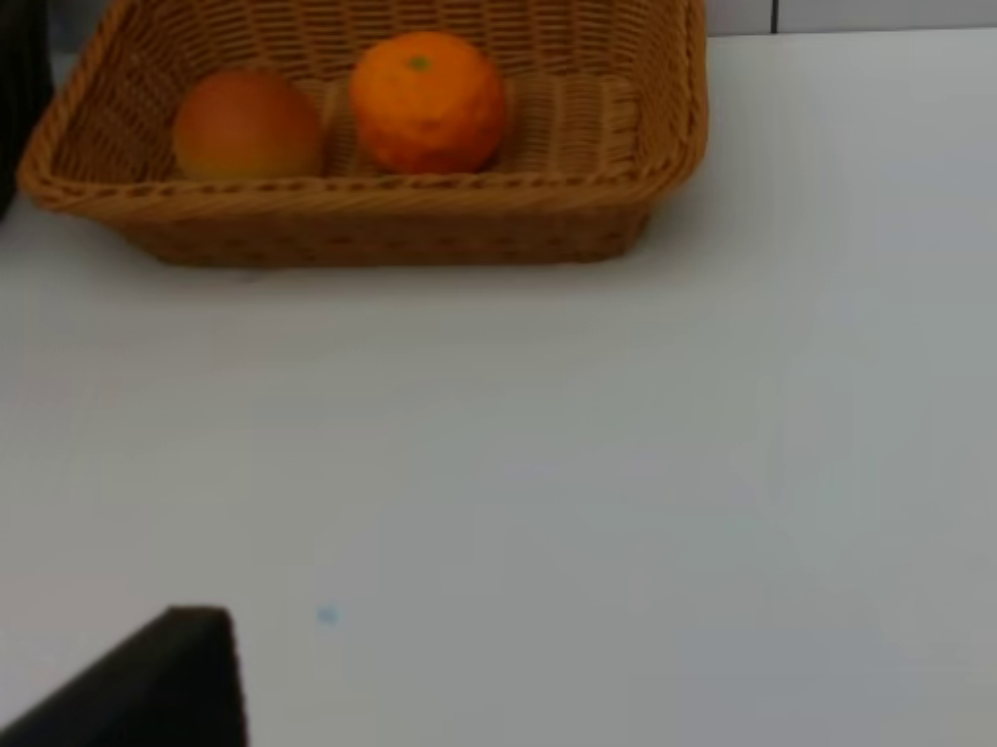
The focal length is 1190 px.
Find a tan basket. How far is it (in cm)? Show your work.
Location: (394, 229)
Edge pixels: (40, 122), (706, 102)
Size in pixels = sqrt((706 - 40)^2 + (122 - 102)^2) = 666 px
Real size ≈ 30.5 cm
Distance = focal length * real size / size in pixels = 1190 * 30.5 / 666 = 54.5 cm
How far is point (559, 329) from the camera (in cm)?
53.2
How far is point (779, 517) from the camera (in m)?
0.46
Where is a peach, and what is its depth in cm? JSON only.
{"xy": [246, 124], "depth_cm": 55.1}
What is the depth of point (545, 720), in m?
0.40
